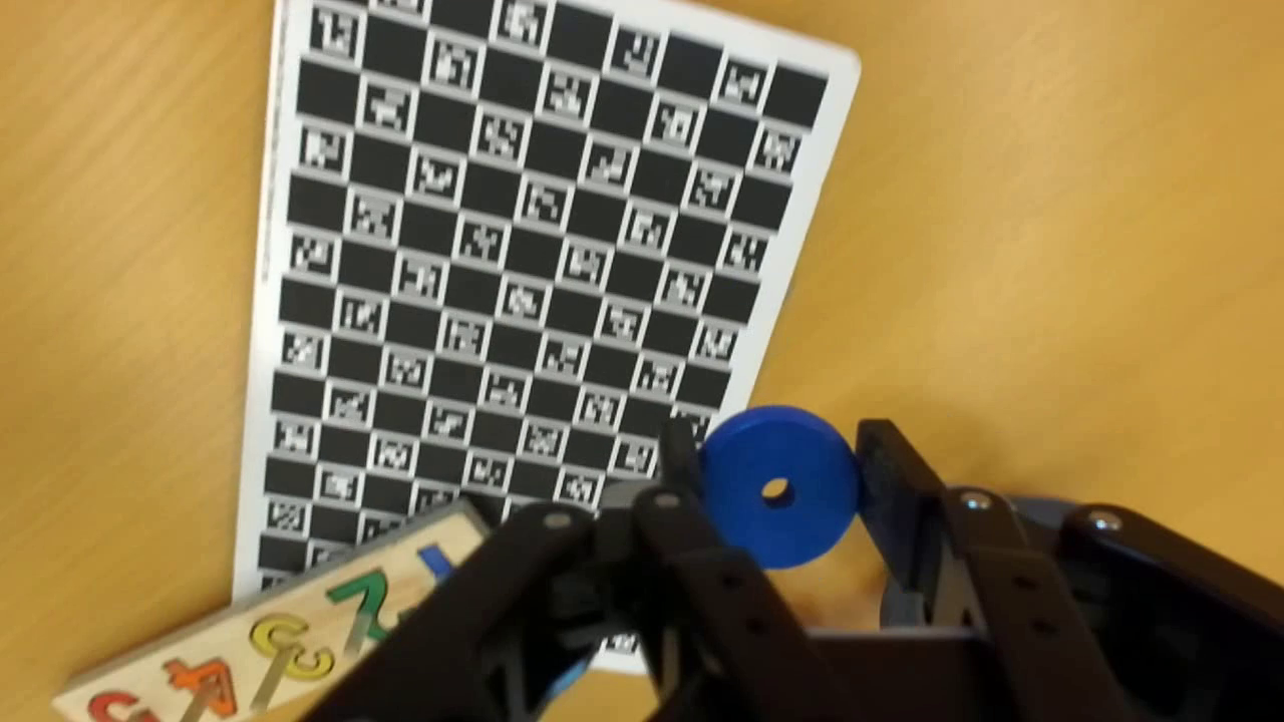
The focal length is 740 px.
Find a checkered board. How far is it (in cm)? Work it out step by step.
Position in the image: (542, 251)
Edge pixels: (256, 284), (773, 320)
Size in the image = √((773 − 256)² + (320 − 284)²) = 518 px
Real size ≈ 20.2 cm
Distance from the camera = focal length × real size / size in the image = 740 × 20.2 / 518 = 28.9 cm
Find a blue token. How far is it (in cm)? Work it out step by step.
Position in the image: (776, 510)
Edge pixels: (740, 412), (820, 555)
Size in the image = √((820 − 740)² + (555 − 412)²) = 164 px
Real size ≈ 3.7 cm
Distance from the camera = focal length × real size / size in the image = 740 × 3.7 / 164 = 16.7 cm
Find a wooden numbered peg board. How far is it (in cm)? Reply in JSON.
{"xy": [301, 643], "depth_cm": 32.7}
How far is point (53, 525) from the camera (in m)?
0.310
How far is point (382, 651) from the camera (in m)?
0.090
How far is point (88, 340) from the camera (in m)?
0.283
